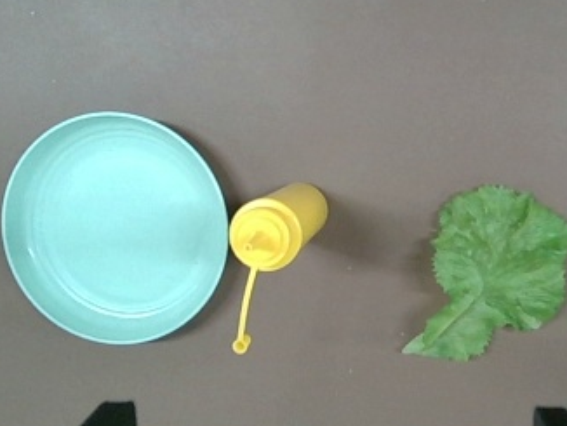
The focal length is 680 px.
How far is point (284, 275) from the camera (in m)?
0.582
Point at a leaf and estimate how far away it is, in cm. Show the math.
Location: (503, 244)
Opposite edges: (476, 355), (519, 191)
Size in pixels = √((519 − 476)² + (355 − 191)²) = 170 px
Actual size ≈ 14.2 cm
Depth = focal length × actual size ÷ size in pixels = 680 × 14.2 ÷ 170 = 56.8 cm
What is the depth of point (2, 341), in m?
0.608
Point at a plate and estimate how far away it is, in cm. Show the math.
Location: (112, 207)
Opposite edges: (114, 113), (114, 343)
Size in pixels = 343 − 113 = 230 px
Actual size ≈ 19.6 cm
Depth = focal length × actual size ÷ size in pixels = 680 × 19.6 ÷ 230 = 57.9 cm
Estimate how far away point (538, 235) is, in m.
0.550
